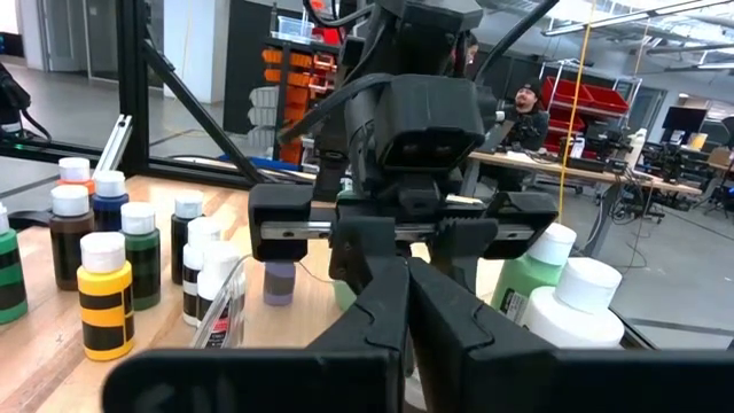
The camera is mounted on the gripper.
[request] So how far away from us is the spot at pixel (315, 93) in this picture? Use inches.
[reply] about 95.3 inches
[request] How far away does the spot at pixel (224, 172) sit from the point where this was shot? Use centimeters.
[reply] about 72.7 centimeters
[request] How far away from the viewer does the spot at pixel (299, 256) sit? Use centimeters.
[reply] about 24.1 centimeters
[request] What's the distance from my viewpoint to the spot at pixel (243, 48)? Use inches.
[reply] about 137.3 inches
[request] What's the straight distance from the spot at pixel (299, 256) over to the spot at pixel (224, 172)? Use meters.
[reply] about 0.550 meters
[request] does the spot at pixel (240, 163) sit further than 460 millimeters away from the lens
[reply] yes
